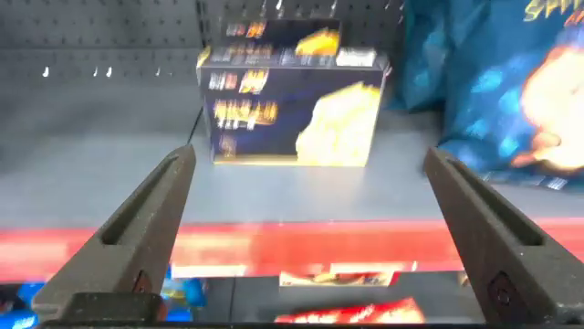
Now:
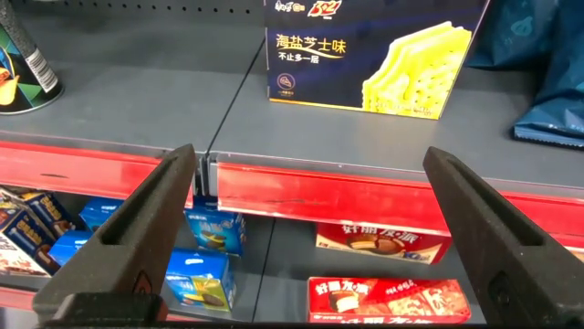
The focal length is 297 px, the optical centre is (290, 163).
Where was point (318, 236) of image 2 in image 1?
[282, 274]
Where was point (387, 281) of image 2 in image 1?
[350, 308]
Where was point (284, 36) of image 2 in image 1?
[220, 107]
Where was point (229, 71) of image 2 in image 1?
[173, 135]
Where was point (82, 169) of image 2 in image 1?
[22, 259]
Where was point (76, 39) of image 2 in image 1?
[5, 113]
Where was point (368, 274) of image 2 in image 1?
[332, 304]
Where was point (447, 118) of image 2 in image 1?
[372, 163]
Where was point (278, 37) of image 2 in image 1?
[215, 110]
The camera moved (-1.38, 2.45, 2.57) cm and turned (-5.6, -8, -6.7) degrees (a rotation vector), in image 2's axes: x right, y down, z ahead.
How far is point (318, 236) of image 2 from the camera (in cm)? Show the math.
Same point in image 1: (282, 274)
Lens distortion: small
With the camera's turn undone = (282, 274) rotated by (5.6, 8, 6.7) degrees = (312, 243)
Disparity in y = 243 - 236 = 7 px, too small to triangulate
Depth ≈ 62.6 cm
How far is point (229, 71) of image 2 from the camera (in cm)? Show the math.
Same point in image 1: (173, 135)
Lens distortion: small
With the camera's turn undone = (173, 135) rotated by (5.6, 8, 6.7) degrees = (223, 96)
Disparity in y = 96 - 71 = 25 px
Pixels from centre = 96 - 163 = -67 px
Depth = (focal length * move down - pixels from centre * move ahead) / disparity = (297 * 2.45 - (-67) * 2.57) / 25 = (727.65 - (-172.19)) / 25 = 899.84 / 25 = 36.0 cm
